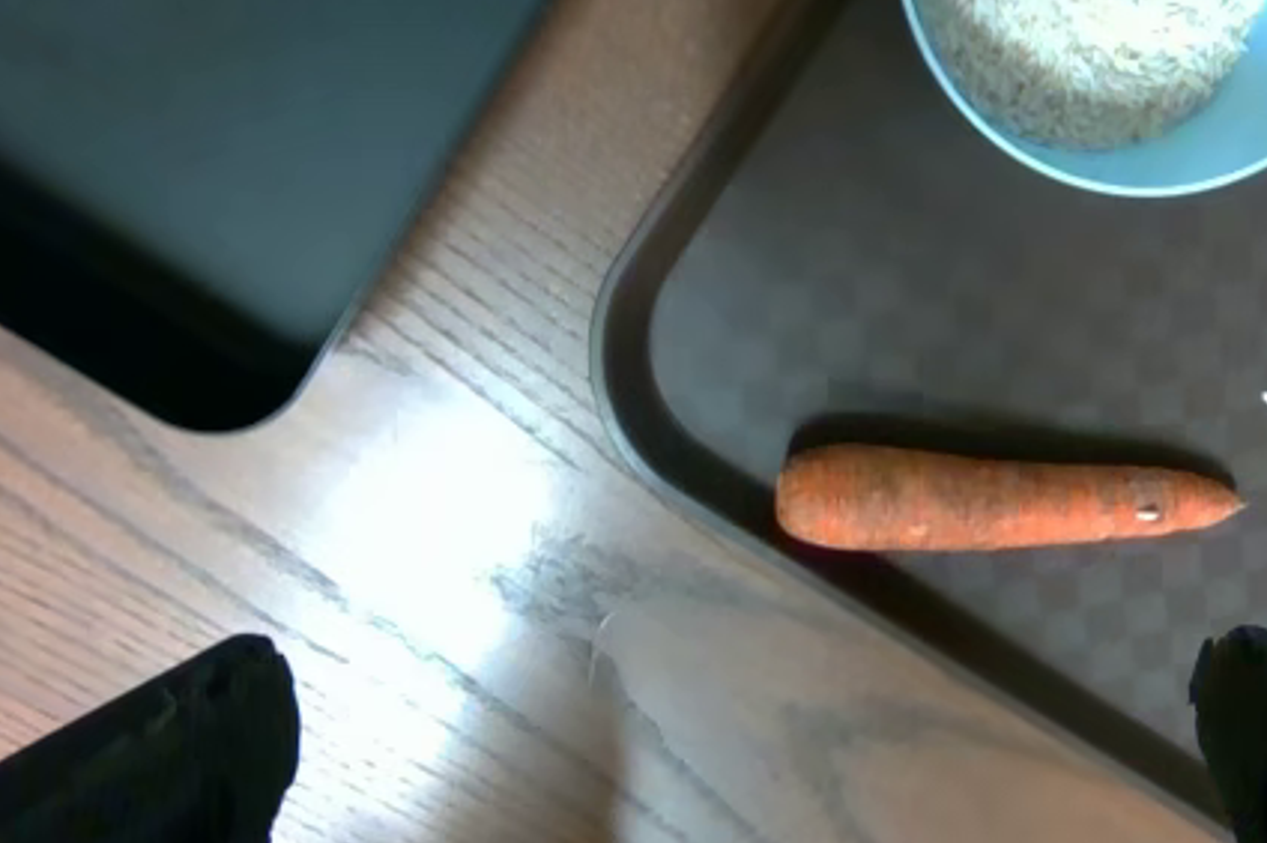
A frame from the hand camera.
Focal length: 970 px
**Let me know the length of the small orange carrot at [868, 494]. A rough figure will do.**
~13 centimetres

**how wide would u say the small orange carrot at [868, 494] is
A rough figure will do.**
~2 centimetres

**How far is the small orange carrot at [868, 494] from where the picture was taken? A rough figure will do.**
~25 centimetres

